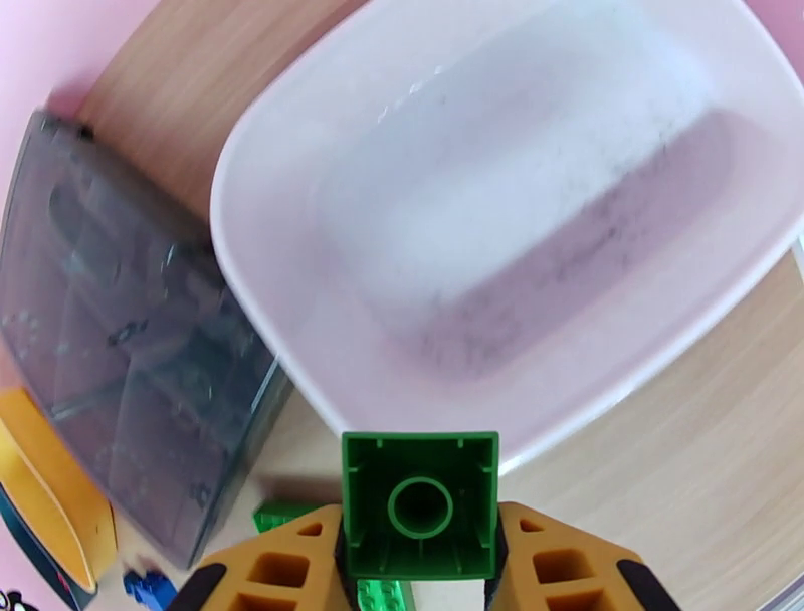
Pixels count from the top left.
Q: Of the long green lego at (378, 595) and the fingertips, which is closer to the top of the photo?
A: the fingertips
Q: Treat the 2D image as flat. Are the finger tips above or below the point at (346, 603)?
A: above
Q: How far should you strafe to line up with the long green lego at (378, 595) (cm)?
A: 2.5 cm to the left
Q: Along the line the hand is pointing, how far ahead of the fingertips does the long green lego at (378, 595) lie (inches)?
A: roughly 2.3 in
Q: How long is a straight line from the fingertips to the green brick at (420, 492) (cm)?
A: roughly 0.9 cm
